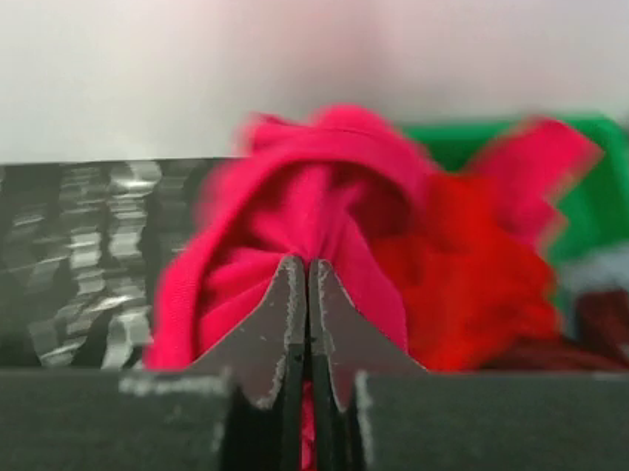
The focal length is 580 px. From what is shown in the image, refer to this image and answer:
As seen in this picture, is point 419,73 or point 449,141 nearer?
point 419,73

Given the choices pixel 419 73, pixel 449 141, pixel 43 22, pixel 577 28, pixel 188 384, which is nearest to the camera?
pixel 188 384

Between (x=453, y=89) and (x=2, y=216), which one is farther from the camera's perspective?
(x=2, y=216)

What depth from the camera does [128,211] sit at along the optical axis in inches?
19.63

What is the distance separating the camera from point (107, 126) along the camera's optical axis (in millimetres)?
459

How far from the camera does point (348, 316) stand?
10.5 centimetres

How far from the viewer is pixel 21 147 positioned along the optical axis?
481mm

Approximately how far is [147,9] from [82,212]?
0.744 feet

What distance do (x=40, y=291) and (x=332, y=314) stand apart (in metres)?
0.43

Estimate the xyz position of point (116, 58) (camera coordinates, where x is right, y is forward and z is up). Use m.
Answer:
(-0.130, 0.372, 0.116)

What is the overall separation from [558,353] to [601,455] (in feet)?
1.06

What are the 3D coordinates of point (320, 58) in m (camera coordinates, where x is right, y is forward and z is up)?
(0.004, 0.386, 0.120)

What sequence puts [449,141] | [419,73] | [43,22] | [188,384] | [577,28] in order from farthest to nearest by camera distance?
[449,141] → [419,73] → [577,28] → [43,22] → [188,384]

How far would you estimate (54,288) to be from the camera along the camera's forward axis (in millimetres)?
477

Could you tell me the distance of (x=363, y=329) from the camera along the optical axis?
3.87 inches

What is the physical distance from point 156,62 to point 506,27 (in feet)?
0.76

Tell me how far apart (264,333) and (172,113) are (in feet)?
1.24

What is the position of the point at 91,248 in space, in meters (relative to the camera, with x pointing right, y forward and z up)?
(-0.188, 0.488, -0.010)

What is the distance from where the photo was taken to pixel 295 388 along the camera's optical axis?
76 millimetres

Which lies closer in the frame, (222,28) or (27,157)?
(222,28)

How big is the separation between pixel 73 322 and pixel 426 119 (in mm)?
332

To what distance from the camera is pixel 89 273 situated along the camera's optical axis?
1.579 ft

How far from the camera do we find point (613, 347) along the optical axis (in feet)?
1.24
